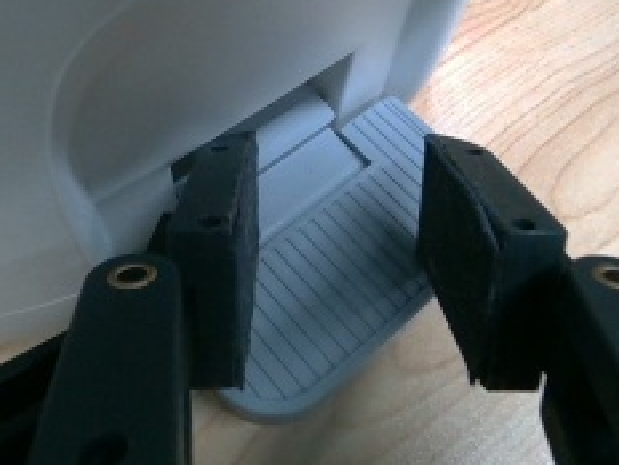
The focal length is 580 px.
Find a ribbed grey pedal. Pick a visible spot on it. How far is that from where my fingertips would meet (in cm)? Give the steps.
Where the fingertips would meet: at (335, 191), depth ≈ 11.4 cm
Ribbed grey pedal: at (342, 292), depth ≈ 9.5 cm
Ahead = object depth - fingertip depth = 9.5 - 11.4 = -1.9 cm
Right of the fingertips ≈ 0.0 cm
Down from the fingertips ≈ 1.5 cm
Straight-line distance = √(ahead² + right² + down²) = √((-1.9)² + 0.0² + 1.5²) = 2.4 cm
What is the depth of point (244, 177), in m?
0.09
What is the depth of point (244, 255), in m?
0.08
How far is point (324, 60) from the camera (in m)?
0.09
